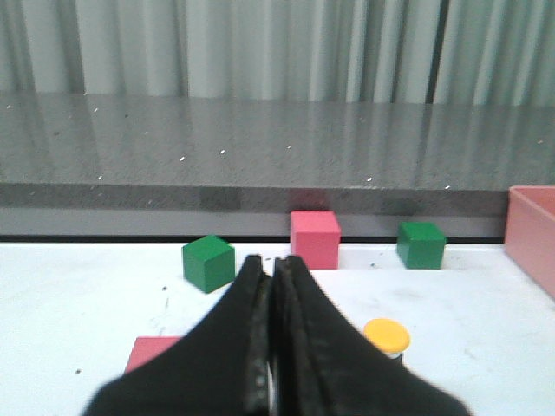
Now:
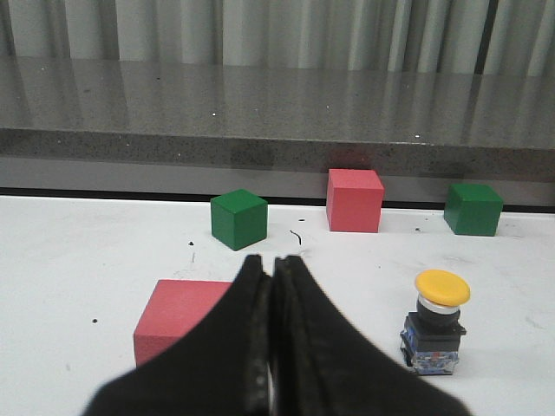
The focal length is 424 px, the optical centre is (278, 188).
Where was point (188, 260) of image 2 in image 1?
[162, 306]
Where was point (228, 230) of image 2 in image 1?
[199, 274]
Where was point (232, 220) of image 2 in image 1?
[203, 268]
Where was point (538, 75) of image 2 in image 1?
[483, 104]
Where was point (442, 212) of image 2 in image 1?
[395, 246]
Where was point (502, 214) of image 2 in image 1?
[447, 246]
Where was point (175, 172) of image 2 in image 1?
[147, 218]
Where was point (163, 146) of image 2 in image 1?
[134, 194]
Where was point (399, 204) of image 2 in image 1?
[356, 239]
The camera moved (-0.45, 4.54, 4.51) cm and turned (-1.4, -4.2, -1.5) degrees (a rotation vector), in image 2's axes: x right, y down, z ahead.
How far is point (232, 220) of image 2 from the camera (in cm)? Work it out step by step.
Match in image 1: (203, 268)
Lens distortion: small
With the camera's turn undone = (203, 268) rotated by (1.4, 4.2, 1.5) degrees = (233, 255)
Parallax in y = 255 - 220 = 35 px
Pixels from centre = 255 - 188 = 67 px
Depth = (focal length × move down - pixels from centre × move ahead) / parallax = (424 × 4.54 - 67 × 4.51) / 35 = (1924.96 - 302.17) / 35 = 1622.79 / 35 = 46.4 cm
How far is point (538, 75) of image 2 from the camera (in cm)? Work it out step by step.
Match in image 1: (483, 104)
Lens distortion: small
With the camera's turn undone = (483, 104) rotated by (1.4, 4.2, 1.5) degrees = (526, 96)
Parallax in y = 96 - 75 = 21 px
Pixels from centre = 96 - 188 = -92 px
Depth = (focal length × move down - pixels from centre × move ahead) / parallax = (424 × 4.54 - (-92) × 4.51) / 21 = (1924.96 - (-414.92)) / 21 = 2339.88 / 21 = 111.4 cm
